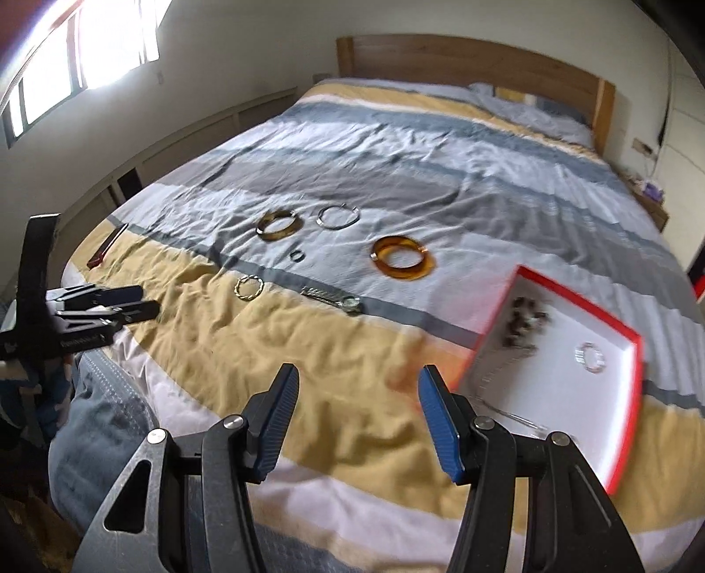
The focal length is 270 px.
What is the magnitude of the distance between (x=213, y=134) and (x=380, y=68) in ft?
3.816

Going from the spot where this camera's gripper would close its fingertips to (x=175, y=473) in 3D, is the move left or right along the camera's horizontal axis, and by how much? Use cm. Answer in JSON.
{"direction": "left", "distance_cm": 5.7}

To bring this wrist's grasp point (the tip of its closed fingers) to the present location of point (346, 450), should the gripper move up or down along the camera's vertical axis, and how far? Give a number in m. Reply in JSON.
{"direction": "down", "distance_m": 0.092}

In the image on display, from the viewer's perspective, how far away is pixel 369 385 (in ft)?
0.793

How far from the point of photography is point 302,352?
0.879 feet

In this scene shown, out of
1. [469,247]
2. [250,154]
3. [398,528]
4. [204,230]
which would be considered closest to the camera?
[398,528]

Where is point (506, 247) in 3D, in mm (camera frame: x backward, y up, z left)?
(-357, 79, -219)

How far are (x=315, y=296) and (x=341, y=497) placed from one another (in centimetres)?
21.8

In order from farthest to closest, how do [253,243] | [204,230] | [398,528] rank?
1. [204,230]
2. [253,243]
3. [398,528]

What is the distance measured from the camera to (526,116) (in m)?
0.958

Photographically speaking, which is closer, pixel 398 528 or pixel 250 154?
pixel 398 528

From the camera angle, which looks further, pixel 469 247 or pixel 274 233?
pixel 274 233

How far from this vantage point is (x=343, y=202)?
454mm

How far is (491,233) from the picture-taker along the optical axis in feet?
1.249

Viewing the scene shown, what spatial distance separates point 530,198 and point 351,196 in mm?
373

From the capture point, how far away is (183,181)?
626 millimetres

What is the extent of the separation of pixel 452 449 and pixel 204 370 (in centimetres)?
27.0

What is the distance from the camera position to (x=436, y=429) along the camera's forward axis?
88 millimetres

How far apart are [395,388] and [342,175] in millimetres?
454

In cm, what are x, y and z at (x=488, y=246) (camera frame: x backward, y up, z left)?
(-36.2, 8.0, -19.0)

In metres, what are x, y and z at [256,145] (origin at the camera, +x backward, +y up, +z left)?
(-0.758, 0.518, 0.341)

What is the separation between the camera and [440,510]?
16.6 cm

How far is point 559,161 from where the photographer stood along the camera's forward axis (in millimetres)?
662

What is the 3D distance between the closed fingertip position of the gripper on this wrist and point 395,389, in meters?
0.120

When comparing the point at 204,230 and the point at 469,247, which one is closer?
the point at 469,247

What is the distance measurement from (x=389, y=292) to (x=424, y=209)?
195 millimetres

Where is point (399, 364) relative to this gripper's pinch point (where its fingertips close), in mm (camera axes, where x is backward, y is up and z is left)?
(-123, -25, -38)
